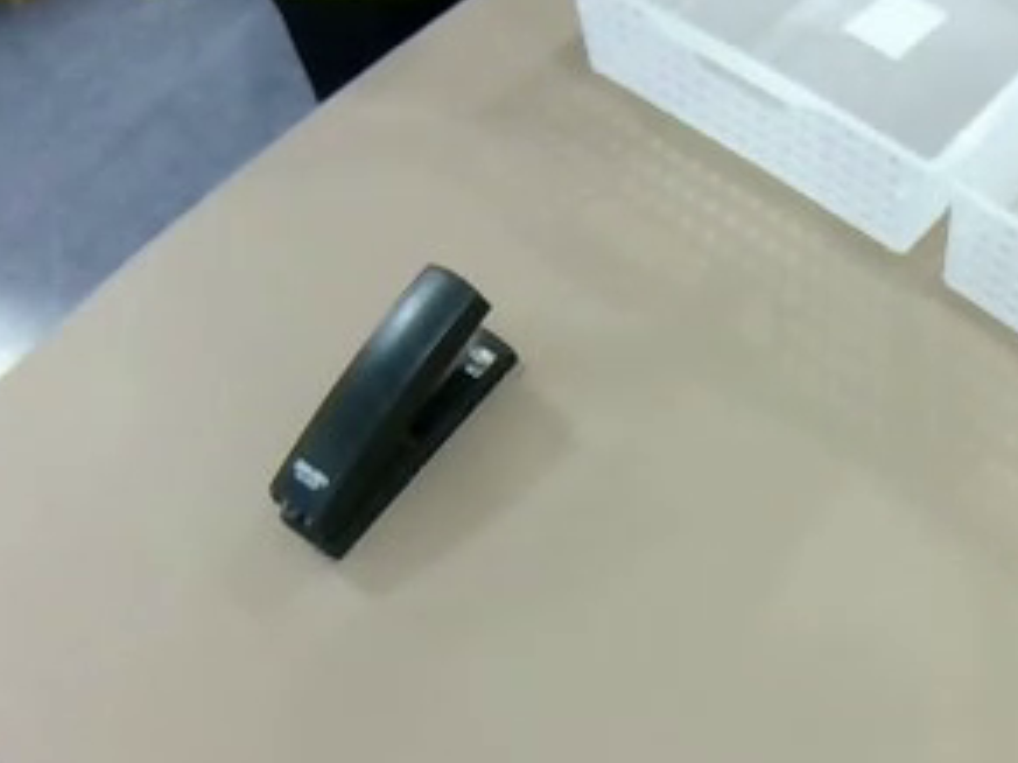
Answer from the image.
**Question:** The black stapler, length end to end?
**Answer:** 115 millimetres.

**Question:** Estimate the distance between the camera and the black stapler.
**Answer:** 487 millimetres.

